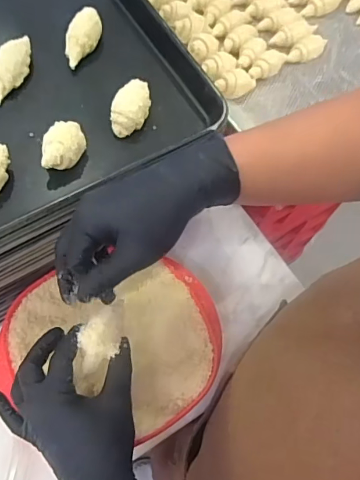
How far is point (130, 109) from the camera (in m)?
0.433
